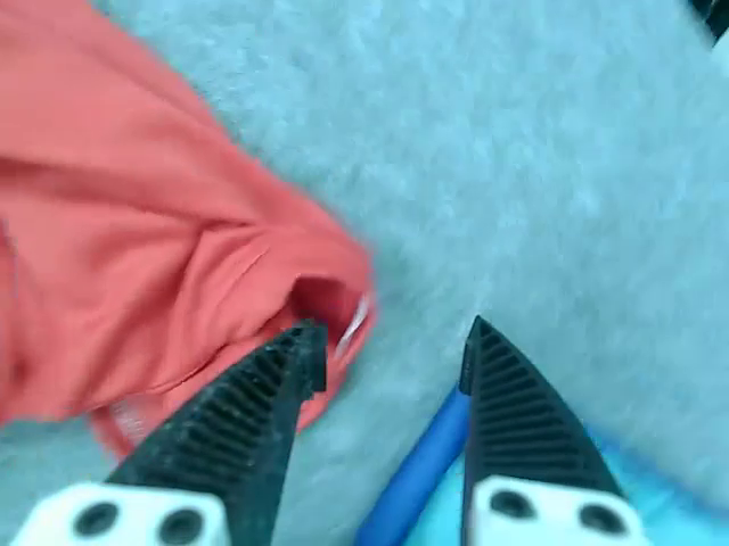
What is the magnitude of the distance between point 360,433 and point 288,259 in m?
0.094

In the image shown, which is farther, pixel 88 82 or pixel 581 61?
pixel 581 61

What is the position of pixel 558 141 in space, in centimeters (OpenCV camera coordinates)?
(9.9, -6.3, 25.7)

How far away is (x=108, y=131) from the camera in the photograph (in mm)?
201

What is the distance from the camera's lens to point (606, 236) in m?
0.268

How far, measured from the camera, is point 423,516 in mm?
232

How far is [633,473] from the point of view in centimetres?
26.6

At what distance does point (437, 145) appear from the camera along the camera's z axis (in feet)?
0.797

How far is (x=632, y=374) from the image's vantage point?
278 mm

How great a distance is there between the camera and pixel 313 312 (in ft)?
0.765

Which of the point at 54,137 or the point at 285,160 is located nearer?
the point at 54,137

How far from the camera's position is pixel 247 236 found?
219 millimetres

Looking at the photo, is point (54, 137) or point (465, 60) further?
point (465, 60)

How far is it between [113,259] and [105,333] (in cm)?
3.0

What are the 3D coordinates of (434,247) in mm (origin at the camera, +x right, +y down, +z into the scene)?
(36, -10, 248)

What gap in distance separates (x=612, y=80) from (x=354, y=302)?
0.566 feet

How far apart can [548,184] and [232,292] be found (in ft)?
0.530
